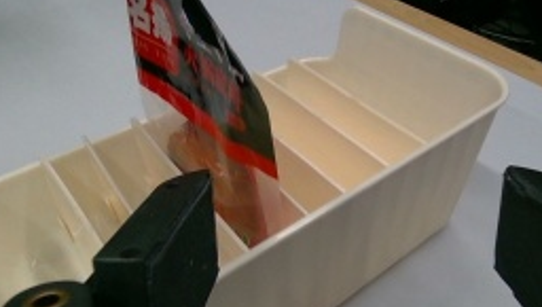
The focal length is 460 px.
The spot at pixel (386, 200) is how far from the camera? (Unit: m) ~0.182 m
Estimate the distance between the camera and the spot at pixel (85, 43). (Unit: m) ~0.449 m
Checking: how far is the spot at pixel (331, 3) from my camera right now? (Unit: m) ~0.506 m
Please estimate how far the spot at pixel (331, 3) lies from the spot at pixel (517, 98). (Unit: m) ~0.231 m
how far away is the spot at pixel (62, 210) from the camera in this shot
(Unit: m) ~0.243 m
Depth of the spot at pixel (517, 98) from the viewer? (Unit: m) ~0.362 m
